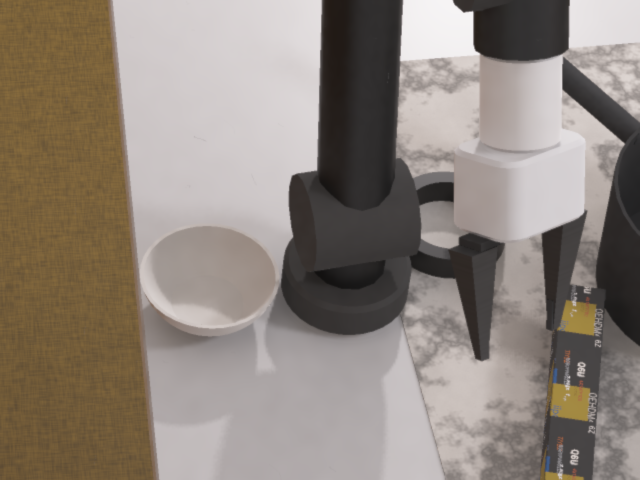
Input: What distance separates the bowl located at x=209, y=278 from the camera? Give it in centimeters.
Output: 225 cm
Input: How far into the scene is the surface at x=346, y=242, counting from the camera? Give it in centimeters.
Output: 215 cm
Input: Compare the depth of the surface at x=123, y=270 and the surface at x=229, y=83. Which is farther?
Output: The surface at x=123, y=270
